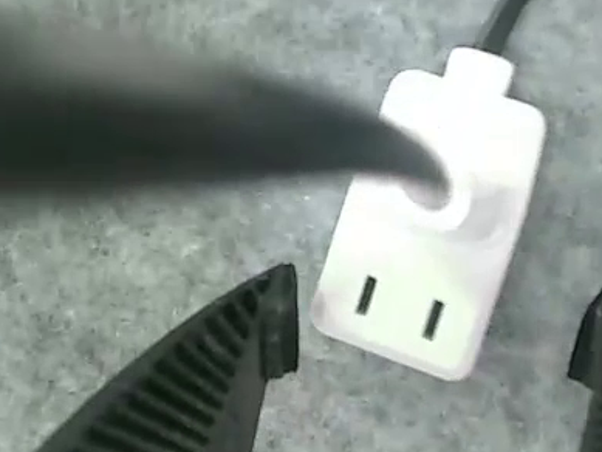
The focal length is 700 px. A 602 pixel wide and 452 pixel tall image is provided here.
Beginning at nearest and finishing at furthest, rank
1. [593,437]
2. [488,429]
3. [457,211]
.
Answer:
[593,437], [457,211], [488,429]

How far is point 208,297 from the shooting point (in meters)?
0.145

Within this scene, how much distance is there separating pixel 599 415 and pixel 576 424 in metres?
0.045

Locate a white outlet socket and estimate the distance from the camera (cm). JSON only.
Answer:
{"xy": [485, 154], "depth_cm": 11.8}

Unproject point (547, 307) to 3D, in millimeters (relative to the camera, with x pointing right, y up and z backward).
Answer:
(48, -16, -135)

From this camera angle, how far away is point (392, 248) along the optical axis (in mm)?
121

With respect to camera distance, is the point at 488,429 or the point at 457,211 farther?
the point at 488,429

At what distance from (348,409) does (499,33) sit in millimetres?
80

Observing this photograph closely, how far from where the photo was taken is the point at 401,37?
0.135 m

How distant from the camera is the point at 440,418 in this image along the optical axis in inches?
5.51

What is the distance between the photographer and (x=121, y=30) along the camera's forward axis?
14.4 cm

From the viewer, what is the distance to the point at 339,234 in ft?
0.410

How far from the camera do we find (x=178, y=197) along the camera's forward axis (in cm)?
14.4

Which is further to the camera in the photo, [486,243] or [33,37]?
[33,37]

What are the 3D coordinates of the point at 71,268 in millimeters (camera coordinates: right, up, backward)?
(-47, -9, -149)

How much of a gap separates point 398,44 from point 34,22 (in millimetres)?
75

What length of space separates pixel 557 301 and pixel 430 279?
32 millimetres

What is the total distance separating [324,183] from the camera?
13.9cm
